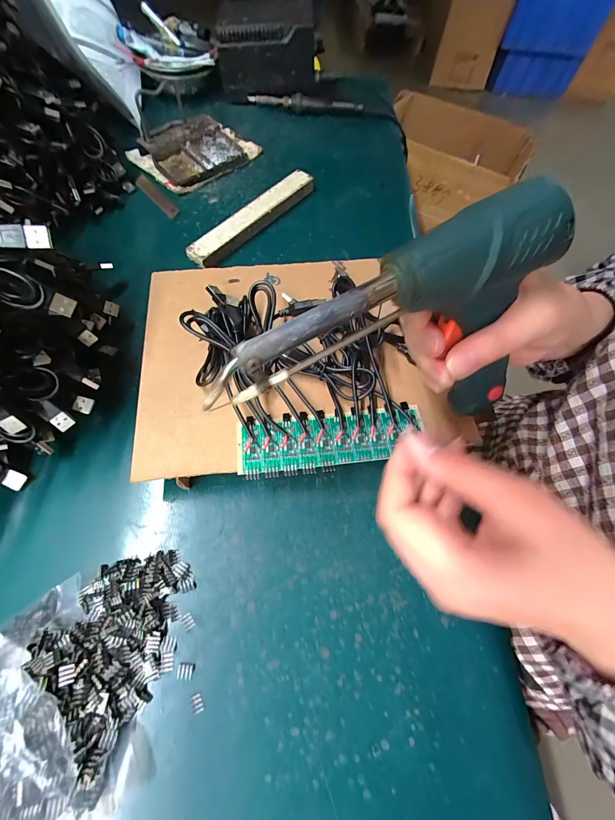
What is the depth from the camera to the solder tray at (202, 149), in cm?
45.1
